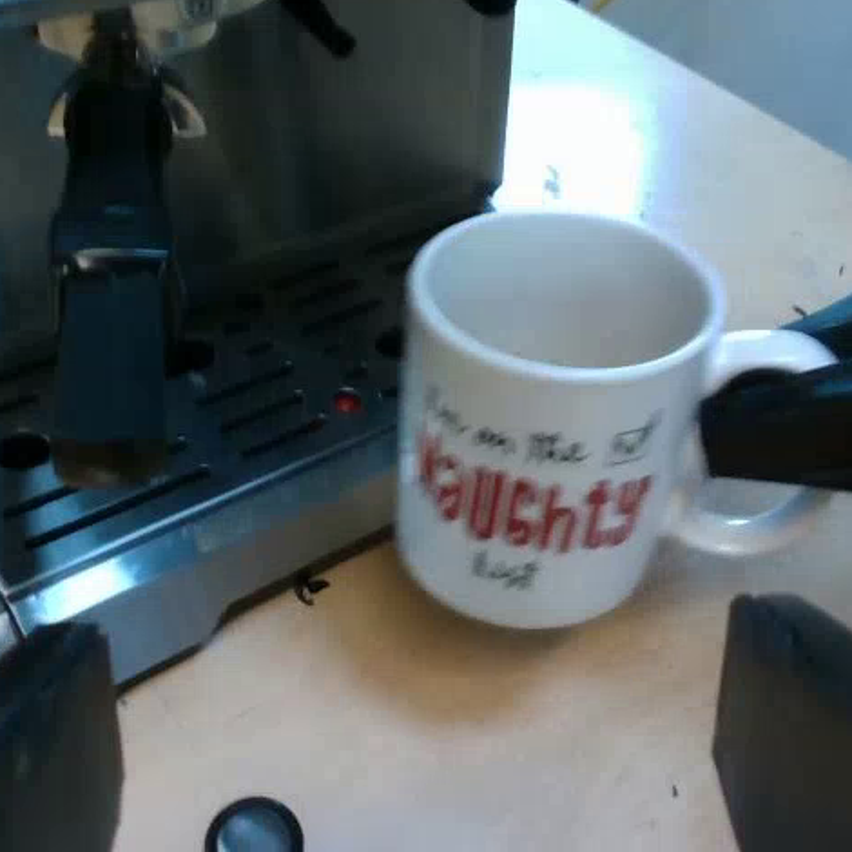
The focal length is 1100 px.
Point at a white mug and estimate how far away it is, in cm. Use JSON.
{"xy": [559, 417], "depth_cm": 27.7}
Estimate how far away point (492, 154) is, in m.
0.516
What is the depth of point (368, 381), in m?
0.413
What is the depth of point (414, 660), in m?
0.394
